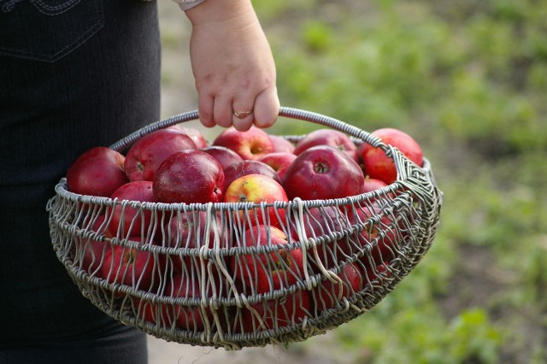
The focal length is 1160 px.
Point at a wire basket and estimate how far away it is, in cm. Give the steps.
Position in the image: (245, 257)
Opposite edges: (67, 271), (433, 237)
Size in the image = √((433 - 67)² + (271 - 237)²) = 368 px
Real size ≈ 33.6 cm
Distance from the camera = focal length · real size / size in the image = 1160 · 33.6 / 368 = 105.9 cm
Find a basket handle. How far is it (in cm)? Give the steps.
Position in the image: (282, 114)
Opposite edges: (110, 147), (379, 139)
Size in the image = √((379 - 110)² + (147 - 139)²) = 269 px
Real size ≈ 28.2 cm
Distance from the camera = focal length · real size / size in the image = 1160 · 28.2 / 269 = 121.6 cm
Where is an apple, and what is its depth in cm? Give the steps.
Position in the image: (323, 175)
Opposite edges: (283, 176), (362, 173)
Size in the image = √((362 - 283)² + (176 - 173)²) = 79 px
Real size ≈ 7.9 cm
Distance from the camera = focal length · real size / size in the image = 1160 · 7.9 / 79 = 116.0 cm
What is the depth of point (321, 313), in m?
1.064
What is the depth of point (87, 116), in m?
1.175
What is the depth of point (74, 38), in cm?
112.4
